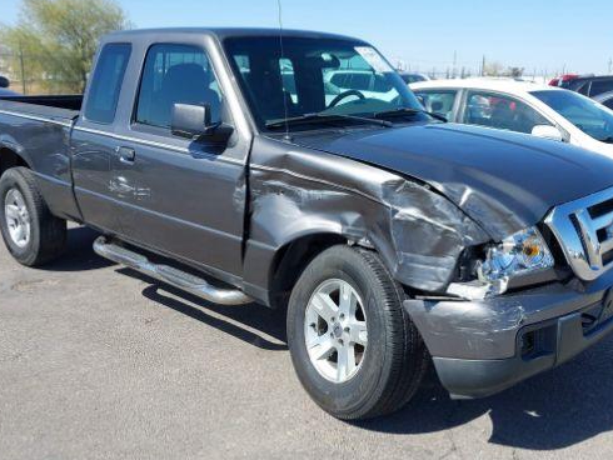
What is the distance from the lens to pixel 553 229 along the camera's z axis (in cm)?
290

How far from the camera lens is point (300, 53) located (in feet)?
14.3

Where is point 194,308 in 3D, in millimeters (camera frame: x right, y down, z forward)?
(-835, 585, 5026)

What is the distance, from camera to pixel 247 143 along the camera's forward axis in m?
3.73

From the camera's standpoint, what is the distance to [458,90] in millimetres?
7108

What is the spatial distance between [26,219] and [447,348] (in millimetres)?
4419

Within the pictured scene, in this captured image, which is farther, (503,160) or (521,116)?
(521,116)

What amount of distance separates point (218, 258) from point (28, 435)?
4.46 ft

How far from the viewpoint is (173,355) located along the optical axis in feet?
13.9

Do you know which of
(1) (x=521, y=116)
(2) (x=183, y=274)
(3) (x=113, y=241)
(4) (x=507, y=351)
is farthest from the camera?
(1) (x=521, y=116)

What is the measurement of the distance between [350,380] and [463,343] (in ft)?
2.27

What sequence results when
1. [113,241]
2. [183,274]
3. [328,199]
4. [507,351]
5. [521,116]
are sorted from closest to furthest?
[507,351]
[328,199]
[183,274]
[113,241]
[521,116]

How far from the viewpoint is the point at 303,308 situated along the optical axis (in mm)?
3483

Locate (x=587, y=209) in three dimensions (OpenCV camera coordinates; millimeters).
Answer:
(1339, -99, 3105)

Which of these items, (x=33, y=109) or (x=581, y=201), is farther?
(x=33, y=109)

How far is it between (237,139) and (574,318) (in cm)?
202

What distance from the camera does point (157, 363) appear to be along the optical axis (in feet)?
13.6

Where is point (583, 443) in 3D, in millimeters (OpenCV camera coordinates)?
(1346, 1037, 3164)

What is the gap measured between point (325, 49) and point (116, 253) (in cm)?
207

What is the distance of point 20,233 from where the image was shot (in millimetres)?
6182

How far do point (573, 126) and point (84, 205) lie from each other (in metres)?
4.45

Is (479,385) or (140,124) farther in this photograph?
(140,124)

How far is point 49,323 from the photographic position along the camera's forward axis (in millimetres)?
4814
